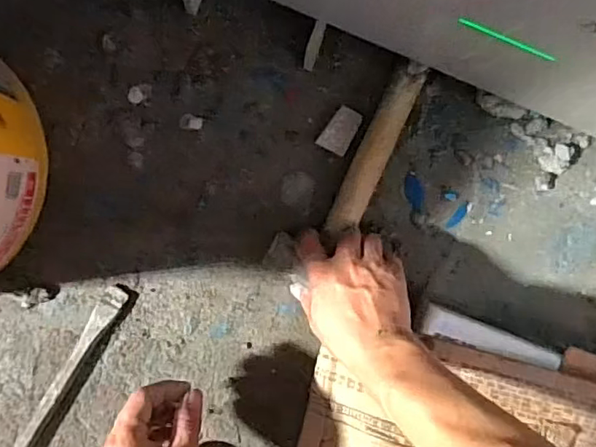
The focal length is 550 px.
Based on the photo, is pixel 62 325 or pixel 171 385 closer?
pixel 171 385

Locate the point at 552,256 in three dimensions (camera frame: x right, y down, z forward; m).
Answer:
(0.266, 0.035, 0.579)

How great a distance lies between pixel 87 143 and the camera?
0.552 meters

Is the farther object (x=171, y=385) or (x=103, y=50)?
(x=103, y=50)

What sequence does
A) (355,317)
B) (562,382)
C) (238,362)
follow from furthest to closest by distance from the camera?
(238,362) → (562,382) → (355,317)

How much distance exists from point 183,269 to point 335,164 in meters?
0.187

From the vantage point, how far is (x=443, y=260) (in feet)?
1.873

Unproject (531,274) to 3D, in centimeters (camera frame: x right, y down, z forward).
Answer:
(24.4, 5.3, 57.8)

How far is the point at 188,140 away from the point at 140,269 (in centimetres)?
13.9

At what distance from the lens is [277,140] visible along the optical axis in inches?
22.00

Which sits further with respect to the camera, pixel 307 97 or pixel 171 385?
pixel 307 97

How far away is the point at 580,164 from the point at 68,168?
0.521 metres

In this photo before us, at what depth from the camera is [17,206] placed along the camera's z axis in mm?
496

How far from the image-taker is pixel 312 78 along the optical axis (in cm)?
55.8

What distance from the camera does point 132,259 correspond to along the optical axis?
0.557 metres

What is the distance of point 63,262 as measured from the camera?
21.79 inches

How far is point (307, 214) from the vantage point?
56.3 cm

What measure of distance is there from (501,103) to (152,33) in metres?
0.357

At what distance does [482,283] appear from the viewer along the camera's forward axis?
57.2 cm

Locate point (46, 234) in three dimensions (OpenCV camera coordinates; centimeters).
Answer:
(-25.2, 1.1, 55.6)

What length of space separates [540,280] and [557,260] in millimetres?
28

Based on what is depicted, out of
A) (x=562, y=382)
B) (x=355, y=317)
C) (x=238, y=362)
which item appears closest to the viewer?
(x=355, y=317)

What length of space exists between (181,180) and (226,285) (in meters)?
0.115
